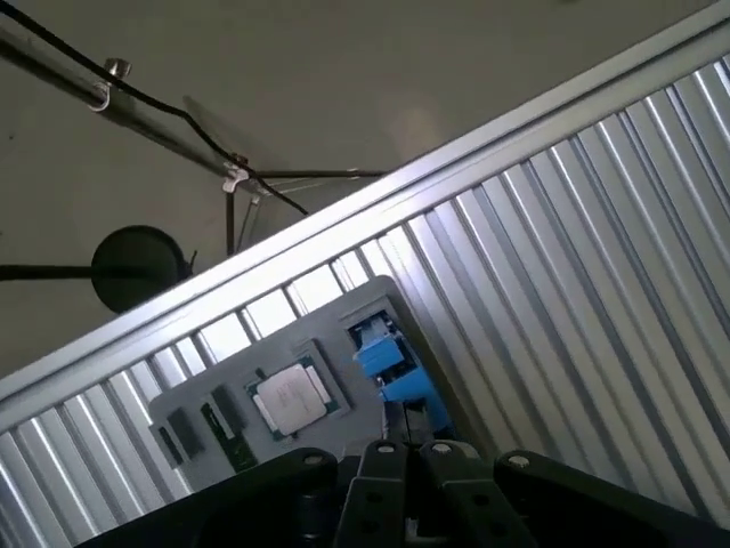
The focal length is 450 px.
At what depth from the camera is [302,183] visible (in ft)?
3.64

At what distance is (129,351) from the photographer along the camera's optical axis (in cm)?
33.6

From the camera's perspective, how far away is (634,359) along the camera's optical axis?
0.33 m

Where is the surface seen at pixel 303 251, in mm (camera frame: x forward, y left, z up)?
(336, 45, 21)

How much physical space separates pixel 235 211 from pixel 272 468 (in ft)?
3.43

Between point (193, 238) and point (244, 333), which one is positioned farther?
point (193, 238)

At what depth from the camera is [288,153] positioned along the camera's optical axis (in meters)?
1.13

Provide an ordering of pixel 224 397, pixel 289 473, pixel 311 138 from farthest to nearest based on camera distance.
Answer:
pixel 311 138 > pixel 224 397 > pixel 289 473

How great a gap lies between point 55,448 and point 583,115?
470mm

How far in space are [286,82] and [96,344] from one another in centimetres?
96.1

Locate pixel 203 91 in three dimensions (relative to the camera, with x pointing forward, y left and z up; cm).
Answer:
(113.1, 40.5, 47.5)

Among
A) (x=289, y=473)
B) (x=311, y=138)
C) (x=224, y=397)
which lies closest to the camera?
(x=289, y=473)

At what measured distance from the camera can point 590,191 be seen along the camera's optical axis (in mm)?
335

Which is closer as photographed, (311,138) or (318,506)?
(318,506)

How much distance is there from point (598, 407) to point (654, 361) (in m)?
0.05

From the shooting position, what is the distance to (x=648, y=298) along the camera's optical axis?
13.18 inches

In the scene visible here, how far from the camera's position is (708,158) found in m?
0.33

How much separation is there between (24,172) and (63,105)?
19.7cm

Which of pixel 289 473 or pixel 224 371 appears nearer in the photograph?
pixel 289 473

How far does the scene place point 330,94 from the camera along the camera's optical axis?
1128 millimetres

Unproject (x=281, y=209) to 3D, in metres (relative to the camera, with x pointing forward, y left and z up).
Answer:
(1.095, 0.201, 0.172)

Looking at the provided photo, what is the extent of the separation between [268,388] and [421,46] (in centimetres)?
106.9

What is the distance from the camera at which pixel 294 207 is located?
107.4cm
